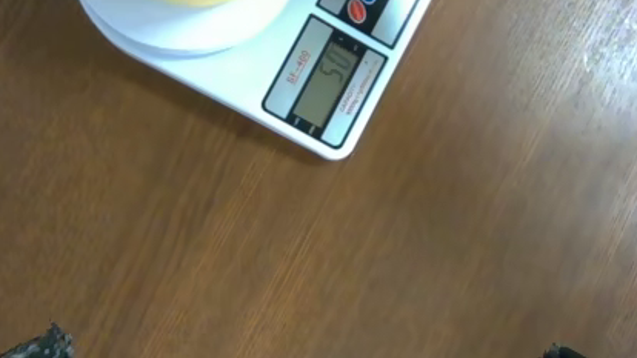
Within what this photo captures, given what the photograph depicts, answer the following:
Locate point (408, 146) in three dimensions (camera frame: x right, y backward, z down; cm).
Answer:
(5.8, -32.5, -2.1)

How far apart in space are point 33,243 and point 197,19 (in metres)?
0.17

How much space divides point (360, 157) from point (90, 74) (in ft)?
0.61

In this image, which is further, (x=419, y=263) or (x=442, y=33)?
(x=442, y=33)

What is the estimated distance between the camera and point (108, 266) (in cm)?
30.9

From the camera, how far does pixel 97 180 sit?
0.32 metres

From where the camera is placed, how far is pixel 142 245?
1.022 feet

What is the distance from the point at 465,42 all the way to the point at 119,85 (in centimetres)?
23.0

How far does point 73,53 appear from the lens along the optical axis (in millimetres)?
327

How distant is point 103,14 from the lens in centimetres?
29.5

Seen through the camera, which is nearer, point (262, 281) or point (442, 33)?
point (262, 281)

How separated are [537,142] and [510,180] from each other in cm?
3.2

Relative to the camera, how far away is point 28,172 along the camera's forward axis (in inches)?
12.43

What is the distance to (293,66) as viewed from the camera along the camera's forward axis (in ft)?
1.01

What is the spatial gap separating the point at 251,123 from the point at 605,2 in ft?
0.83

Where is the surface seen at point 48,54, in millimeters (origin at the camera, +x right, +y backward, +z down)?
(-178, -326, -82)

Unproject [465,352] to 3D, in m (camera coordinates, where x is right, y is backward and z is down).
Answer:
(0.092, -0.309, 0.109)

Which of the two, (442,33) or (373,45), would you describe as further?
(442,33)

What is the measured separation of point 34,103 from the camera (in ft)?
1.06

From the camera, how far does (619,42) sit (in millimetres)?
340

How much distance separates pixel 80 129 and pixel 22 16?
0.290 ft
